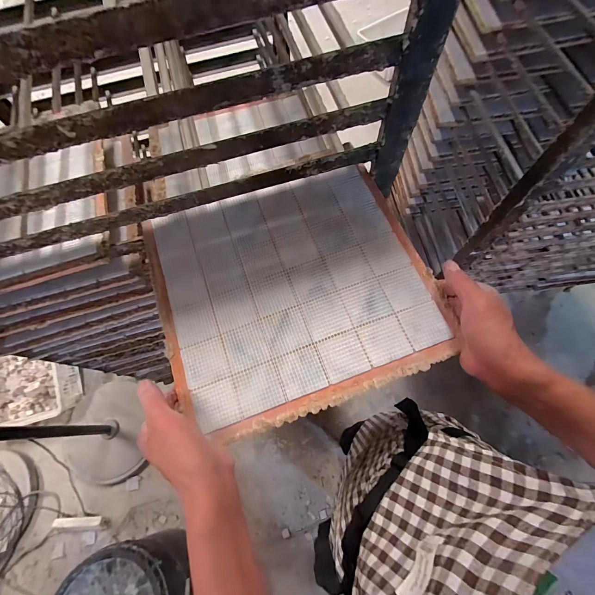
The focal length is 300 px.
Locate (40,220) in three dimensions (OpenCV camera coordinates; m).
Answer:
(-0.385, -0.115, 0.449)

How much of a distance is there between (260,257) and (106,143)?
0.445 m

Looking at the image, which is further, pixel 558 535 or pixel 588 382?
pixel 588 382

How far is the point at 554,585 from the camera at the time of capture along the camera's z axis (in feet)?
0.551

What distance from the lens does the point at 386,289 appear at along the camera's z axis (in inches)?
14.47

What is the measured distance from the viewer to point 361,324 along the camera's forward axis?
35.4cm

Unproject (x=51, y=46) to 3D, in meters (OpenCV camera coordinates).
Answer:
(-0.175, -0.179, 0.214)

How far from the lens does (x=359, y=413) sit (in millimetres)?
1328

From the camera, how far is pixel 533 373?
0.919ft

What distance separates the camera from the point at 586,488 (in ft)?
0.686

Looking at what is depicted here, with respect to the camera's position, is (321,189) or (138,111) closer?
(138,111)

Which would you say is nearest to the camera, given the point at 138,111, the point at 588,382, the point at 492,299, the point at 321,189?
the point at 138,111

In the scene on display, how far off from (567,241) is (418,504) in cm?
98.4

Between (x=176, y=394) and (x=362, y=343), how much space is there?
221 millimetres

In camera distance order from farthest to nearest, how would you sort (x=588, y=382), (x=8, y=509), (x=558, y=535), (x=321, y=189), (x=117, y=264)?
(x=588, y=382) → (x=8, y=509) → (x=117, y=264) → (x=321, y=189) → (x=558, y=535)

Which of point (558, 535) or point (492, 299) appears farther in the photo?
point (492, 299)

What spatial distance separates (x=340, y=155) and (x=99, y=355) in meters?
0.744

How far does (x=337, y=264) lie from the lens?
0.384 metres

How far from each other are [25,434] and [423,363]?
3.333 ft

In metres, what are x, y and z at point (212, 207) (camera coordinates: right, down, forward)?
(-0.122, -0.129, 0.431)

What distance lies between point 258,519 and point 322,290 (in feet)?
4.081

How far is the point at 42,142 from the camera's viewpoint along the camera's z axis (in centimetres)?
26.9

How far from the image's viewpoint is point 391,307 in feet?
1.178
